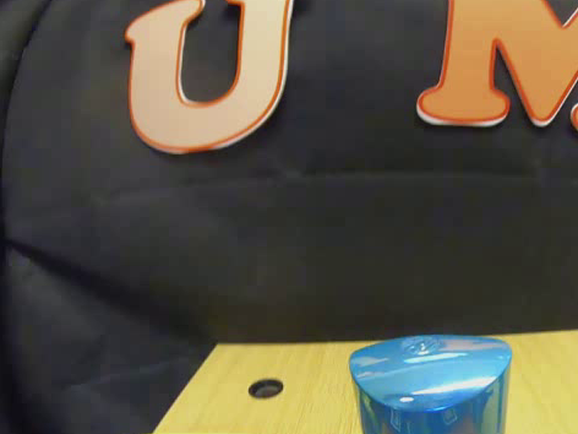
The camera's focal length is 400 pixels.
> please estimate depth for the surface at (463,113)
488 millimetres.
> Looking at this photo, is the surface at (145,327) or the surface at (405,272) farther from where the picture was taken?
The surface at (145,327).
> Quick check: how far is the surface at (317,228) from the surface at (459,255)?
224 millimetres.
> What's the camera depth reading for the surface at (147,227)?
635 millimetres.
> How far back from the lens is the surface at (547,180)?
490 millimetres.
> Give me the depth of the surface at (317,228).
585 millimetres.
